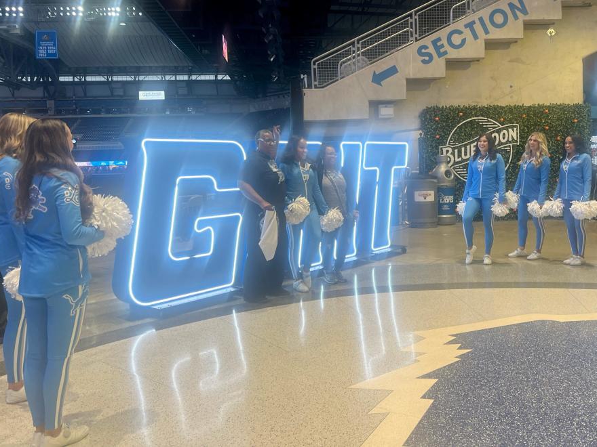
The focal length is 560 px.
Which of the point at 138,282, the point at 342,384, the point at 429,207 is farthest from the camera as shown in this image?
the point at 429,207

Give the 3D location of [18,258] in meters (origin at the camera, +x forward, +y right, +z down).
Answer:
(3.23, -1.60, 0.20)

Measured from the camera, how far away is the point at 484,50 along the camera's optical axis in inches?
476

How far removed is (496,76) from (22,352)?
38.4 ft

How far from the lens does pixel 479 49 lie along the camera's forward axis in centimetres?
1208

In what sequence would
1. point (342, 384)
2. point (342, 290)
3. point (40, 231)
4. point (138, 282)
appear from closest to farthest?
point (40, 231) < point (342, 384) < point (138, 282) < point (342, 290)

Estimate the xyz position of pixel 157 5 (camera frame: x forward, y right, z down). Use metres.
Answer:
(10.75, -2.70, -4.16)

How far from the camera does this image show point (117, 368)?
382 cm

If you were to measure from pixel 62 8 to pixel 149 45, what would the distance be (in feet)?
19.3

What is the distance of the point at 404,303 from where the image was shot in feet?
17.5

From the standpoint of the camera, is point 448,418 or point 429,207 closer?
point 448,418

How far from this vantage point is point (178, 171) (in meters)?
5.15

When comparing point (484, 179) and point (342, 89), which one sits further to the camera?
point (342, 89)

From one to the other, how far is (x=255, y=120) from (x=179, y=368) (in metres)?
24.6

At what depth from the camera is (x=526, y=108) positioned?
12.3 meters

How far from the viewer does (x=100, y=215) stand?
2.70 m

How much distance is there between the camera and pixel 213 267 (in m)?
5.77

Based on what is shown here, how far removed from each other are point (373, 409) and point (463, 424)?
471mm

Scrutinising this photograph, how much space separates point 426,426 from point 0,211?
2.60 meters

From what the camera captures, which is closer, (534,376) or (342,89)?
(534,376)

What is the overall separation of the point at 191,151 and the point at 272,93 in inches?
973

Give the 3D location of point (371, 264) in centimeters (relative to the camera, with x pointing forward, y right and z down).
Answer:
(748, 97, 54)

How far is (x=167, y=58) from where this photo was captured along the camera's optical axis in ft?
80.2
